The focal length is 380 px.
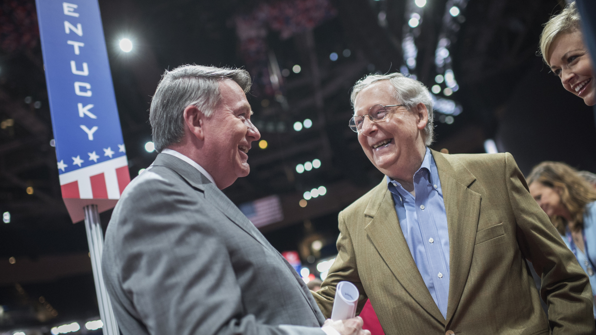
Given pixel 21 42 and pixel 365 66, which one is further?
pixel 365 66

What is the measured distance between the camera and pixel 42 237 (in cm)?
919

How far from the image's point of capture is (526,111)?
6566mm

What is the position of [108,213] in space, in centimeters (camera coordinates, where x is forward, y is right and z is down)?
(609, -305, 75)

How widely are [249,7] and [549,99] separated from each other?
493 cm

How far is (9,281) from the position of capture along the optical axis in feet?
28.9

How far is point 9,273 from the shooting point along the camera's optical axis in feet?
28.9

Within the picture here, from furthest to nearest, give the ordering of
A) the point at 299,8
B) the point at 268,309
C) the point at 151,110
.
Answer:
the point at 299,8, the point at 151,110, the point at 268,309

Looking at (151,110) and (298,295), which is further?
(151,110)

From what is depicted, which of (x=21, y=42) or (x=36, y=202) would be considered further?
(x=36, y=202)

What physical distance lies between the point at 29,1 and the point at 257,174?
7.39 m

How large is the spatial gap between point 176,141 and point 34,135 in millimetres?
7314

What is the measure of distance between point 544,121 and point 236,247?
22.2 feet

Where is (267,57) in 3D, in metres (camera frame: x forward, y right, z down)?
(6.57, -0.53, -1.91)

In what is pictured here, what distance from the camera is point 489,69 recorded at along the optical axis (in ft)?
26.1

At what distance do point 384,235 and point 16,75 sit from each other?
20.7 feet

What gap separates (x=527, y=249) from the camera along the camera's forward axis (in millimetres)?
1603

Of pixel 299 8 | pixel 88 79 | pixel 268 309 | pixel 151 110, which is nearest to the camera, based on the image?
pixel 268 309

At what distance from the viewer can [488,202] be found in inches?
63.2

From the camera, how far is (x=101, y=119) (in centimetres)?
206

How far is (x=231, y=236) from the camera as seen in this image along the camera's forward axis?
1.07 meters

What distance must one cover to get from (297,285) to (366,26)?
218 inches

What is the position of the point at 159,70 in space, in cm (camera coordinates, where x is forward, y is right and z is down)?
(515, -189, -132)
